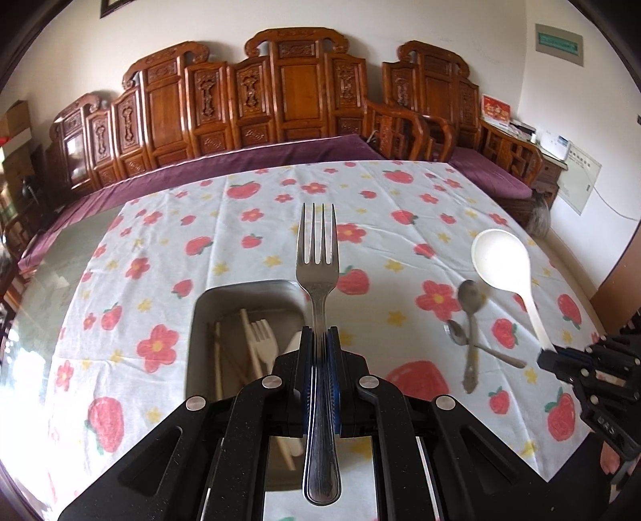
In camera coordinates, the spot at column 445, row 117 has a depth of 112.3 centimetres.
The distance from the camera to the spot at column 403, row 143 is 80.6 centimetres.
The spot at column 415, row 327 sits 28.6 centimetres from the camera.
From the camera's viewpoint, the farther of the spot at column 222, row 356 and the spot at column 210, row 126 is the spot at column 210, row 126.
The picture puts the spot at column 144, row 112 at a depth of 83.5 centimetres.
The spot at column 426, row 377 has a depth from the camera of 24.0 centimetres.
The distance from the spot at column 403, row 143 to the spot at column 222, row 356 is 91.2 centimetres.
